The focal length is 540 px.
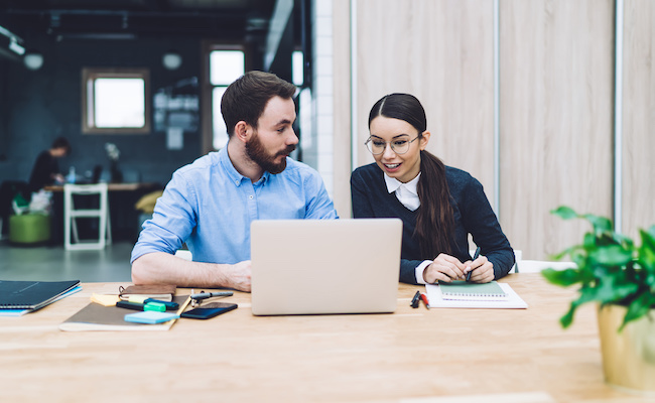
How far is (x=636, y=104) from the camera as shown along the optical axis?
10.4 feet

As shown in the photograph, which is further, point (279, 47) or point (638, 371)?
point (279, 47)

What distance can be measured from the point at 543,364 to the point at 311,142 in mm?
2614

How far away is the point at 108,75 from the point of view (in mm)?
9258

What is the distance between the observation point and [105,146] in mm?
9289

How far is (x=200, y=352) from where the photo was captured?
3.51ft

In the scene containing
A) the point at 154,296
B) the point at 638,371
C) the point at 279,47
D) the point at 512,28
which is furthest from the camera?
the point at 279,47

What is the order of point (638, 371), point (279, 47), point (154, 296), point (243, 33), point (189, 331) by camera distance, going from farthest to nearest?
point (243, 33) > point (279, 47) > point (154, 296) > point (189, 331) > point (638, 371)

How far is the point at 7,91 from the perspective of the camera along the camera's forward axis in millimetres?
9102

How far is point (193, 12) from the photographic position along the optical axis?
27.6 feet

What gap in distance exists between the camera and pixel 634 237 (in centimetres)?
315

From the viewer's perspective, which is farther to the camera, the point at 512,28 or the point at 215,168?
the point at 512,28

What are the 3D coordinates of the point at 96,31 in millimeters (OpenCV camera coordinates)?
(-3791, -2783, 8836)

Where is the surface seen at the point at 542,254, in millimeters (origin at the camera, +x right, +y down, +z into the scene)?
(1293, 318, 3238)

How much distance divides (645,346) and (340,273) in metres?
0.64

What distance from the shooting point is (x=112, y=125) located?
9367mm

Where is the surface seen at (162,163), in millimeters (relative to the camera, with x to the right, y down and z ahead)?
(-2887, -662, 9445)

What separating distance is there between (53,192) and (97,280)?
346cm

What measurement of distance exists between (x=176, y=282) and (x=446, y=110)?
2.07 m

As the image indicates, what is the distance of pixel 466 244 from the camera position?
7.16 feet

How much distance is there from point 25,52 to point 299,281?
9.51m

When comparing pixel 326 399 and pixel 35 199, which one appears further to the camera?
pixel 35 199

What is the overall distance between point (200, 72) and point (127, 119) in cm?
151
